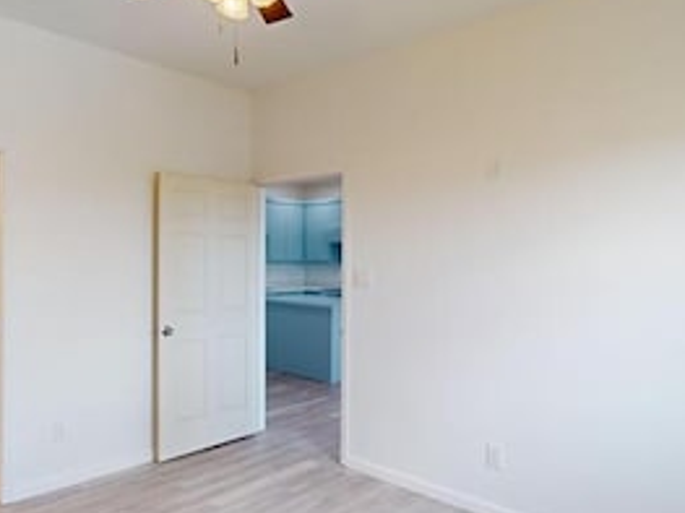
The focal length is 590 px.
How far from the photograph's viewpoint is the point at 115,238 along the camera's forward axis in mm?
3657

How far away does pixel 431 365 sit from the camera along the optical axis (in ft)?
11.4

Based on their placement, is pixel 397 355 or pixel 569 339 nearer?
pixel 569 339

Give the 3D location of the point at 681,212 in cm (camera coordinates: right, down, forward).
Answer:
(139, -18, 264)

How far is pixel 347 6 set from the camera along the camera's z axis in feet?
9.98

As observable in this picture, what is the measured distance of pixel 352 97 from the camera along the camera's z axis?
386 centimetres

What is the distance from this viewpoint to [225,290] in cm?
430

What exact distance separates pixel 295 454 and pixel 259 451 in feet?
0.87

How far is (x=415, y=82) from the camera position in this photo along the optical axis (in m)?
3.55

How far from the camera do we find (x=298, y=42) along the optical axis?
352 centimetres

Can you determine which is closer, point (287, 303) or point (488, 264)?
point (488, 264)

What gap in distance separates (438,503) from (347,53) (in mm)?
2754

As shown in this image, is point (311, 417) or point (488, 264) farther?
point (311, 417)

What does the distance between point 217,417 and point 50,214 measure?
6.11 ft

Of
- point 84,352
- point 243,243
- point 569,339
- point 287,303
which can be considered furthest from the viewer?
point 287,303

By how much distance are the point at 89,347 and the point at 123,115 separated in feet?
4.92

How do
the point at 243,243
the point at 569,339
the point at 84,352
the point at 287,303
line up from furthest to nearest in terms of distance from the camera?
the point at 287,303 → the point at 243,243 → the point at 84,352 → the point at 569,339

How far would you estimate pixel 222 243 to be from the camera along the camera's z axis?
4.26 meters

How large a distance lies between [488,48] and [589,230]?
3.66 feet

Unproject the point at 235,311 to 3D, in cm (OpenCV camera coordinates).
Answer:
(-85, 42, 438)

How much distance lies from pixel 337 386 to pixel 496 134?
3.63m

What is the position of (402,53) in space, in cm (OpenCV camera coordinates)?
(32, -122, 361)

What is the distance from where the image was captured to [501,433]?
319 centimetres
